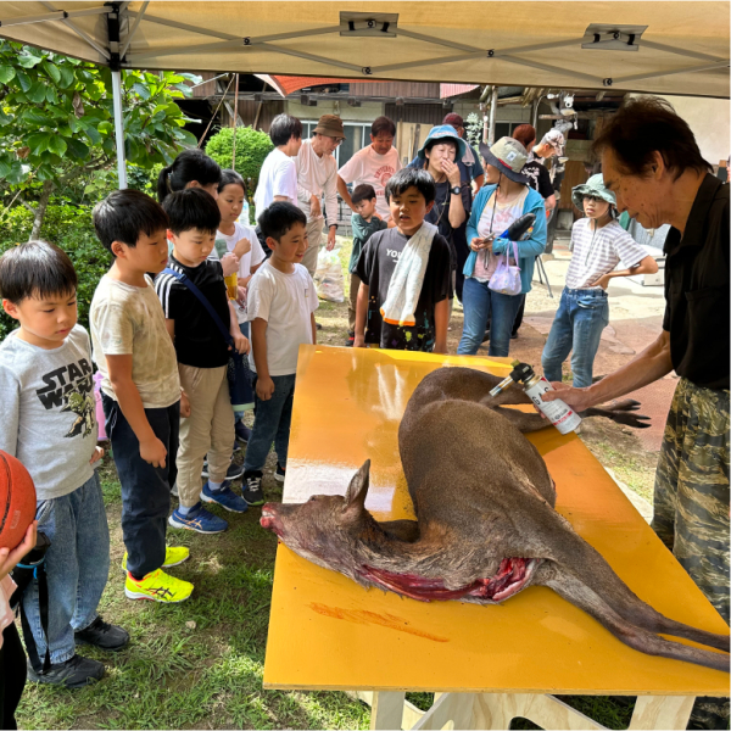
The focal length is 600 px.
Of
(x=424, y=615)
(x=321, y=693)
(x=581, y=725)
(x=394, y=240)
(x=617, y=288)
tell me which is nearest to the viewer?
(x=424, y=615)

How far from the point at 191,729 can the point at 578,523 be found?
1.65 m

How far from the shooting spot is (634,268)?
4516 millimetres

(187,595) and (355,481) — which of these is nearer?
(355,481)

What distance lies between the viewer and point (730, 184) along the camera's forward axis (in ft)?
6.82

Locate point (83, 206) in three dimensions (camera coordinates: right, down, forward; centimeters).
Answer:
(-284, -160, 601)

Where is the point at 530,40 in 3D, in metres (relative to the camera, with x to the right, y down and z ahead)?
(1.05, -2.07, 3.81)

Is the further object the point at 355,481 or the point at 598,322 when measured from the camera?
the point at 598,322

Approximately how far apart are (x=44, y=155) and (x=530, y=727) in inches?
159

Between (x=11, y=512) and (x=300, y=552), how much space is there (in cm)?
81

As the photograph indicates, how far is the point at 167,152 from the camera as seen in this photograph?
4.60 metres

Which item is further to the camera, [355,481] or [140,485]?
[140,485]

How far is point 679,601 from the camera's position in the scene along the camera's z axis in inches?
67.9

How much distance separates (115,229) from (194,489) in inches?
62.7

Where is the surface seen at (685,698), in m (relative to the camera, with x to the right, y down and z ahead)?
(0.85, 0.88, 1.58)

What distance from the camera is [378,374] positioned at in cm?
342

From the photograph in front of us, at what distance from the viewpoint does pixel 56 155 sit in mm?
3680

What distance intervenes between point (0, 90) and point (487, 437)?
4.04 meters

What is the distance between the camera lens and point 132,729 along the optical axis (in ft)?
7.43

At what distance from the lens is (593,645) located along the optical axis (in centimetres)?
156

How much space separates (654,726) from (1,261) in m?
2.47

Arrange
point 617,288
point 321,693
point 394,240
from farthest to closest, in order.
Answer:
point 617,288 > point 394,240 > point 321,693

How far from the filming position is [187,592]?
9.58 ft
